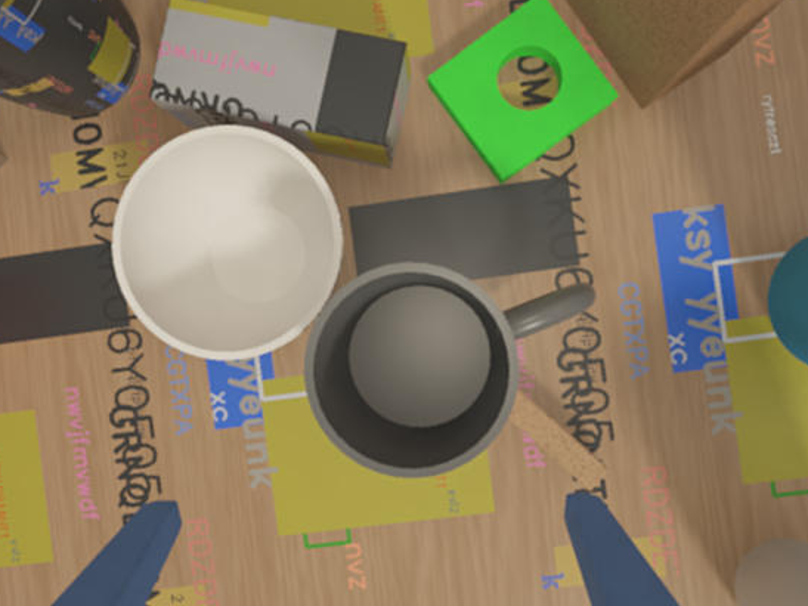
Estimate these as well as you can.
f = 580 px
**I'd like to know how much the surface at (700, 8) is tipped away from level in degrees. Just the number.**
90

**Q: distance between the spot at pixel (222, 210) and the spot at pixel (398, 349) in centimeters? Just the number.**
10.0

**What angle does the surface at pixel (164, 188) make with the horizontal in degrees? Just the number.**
71

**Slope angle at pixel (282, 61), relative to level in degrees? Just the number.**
0

